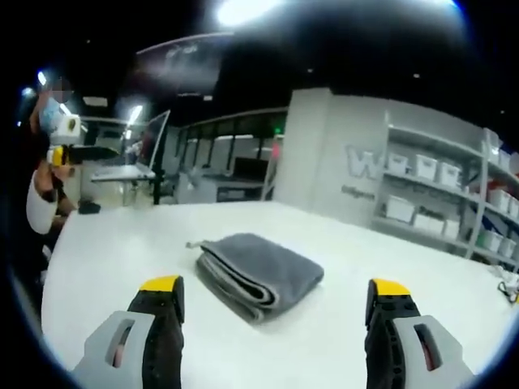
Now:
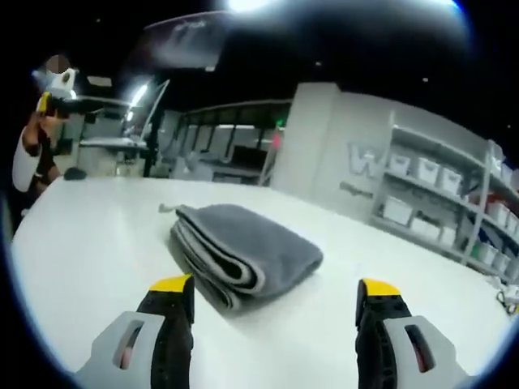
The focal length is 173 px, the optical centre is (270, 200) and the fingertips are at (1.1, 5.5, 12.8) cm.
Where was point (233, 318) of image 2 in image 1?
[260, 327]
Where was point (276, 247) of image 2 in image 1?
[284, 268]
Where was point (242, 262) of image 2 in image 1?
[261, 285]
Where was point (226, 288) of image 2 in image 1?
[252, 306]
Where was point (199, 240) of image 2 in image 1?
[226, 270]
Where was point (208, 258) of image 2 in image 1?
[235, 284]
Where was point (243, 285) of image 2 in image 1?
[264, 302]
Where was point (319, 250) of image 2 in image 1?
[320, 267]
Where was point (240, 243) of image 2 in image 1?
[256, 268]
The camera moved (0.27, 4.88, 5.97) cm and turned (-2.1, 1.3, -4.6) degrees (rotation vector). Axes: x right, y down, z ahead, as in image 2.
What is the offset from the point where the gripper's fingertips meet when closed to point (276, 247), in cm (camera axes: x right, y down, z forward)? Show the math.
Match in image 1: (284, 268)
Lens distortion: too large to triangulate
Estimated depth ≈ 23.8 cm
Right of the camera ≈ 0.9 cm
Down from the camera ≈ 6.6 cm
Offset = (right, down, depth) - fingertips = (0.9, 6.6, 23.8) - (1.1, 5.5, 12.8) = (-0.2, 1.1, 11.0) cm
Between the fingers? no
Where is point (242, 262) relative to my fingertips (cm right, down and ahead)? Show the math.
Match in image 1: (261, 285)
Lens distortion: too large to triangulate
Estimated depth ≈ 17.2 cm
Right of the camera ≈ -2.9 cm
Down from the camera ≈ 6.5 cm
Offset = (right, down, depth) - fingertips = (-2.9, 6.5, 17.2) - (1.1, 5.5, 12.8) = (-4.0, 1.0, 4.4) cm
Between the fingers? no
